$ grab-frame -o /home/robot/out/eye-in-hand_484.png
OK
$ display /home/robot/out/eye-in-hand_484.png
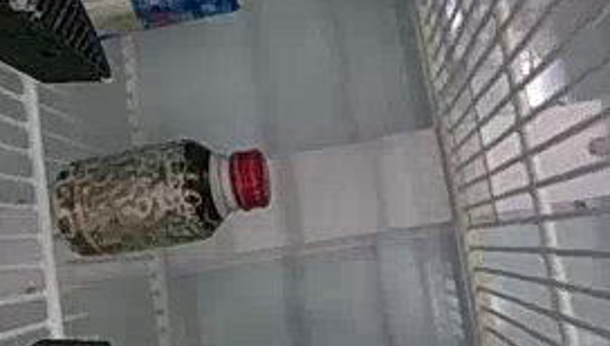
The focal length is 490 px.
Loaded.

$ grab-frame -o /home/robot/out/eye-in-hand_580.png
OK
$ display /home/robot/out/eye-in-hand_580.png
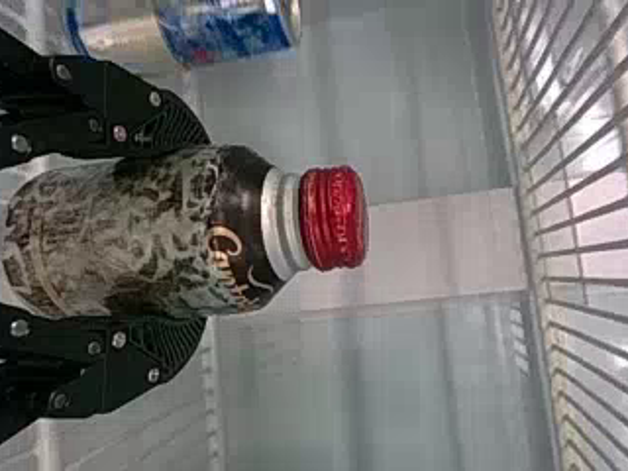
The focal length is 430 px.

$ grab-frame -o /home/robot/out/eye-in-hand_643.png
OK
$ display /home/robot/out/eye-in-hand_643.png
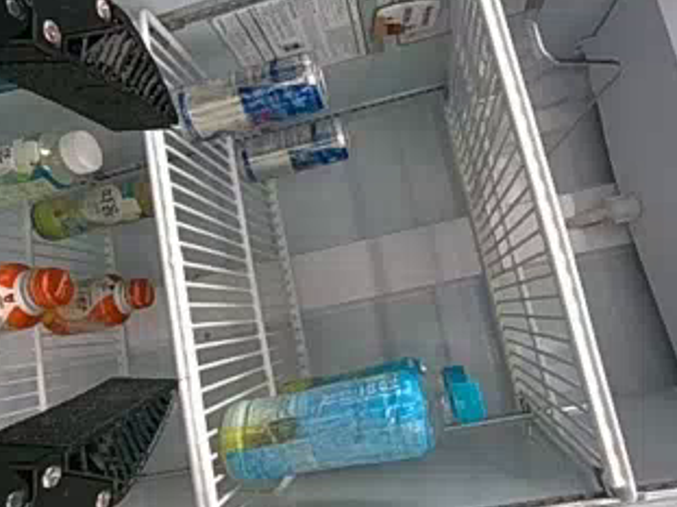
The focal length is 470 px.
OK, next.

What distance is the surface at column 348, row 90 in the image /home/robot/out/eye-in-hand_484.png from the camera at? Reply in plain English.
I'd say 0.469 m.
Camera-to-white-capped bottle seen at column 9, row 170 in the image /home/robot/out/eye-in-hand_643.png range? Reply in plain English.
0.446 m or so.
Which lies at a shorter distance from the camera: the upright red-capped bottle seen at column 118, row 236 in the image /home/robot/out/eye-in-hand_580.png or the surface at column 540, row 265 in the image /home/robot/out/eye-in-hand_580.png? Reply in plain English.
That would be the upright red-capped bottle seen at column 118, row 236 in the image /home/robot/out/eye-in-hand_580.png.
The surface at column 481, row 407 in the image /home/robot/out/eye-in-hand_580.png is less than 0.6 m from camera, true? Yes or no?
Yes
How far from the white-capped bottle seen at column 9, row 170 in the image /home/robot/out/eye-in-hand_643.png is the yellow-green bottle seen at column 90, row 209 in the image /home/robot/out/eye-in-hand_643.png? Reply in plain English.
Roughly 0.146 m in a straight line.
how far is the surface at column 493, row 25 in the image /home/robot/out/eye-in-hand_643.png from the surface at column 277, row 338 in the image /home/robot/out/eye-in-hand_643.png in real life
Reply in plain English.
approx 0.452 m
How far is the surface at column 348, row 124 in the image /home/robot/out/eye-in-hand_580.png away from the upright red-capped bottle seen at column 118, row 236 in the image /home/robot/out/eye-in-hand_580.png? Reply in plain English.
Just about 0.286 m.
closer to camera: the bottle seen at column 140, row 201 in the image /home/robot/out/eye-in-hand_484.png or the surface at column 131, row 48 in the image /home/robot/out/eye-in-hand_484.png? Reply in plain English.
That's the bottle seen at column 140, row 201 in the image /home/robot/out/eye-in-hand_484.png.
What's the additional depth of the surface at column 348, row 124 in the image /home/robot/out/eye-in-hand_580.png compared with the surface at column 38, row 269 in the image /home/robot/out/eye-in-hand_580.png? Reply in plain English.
Around 0.239 m, I think.
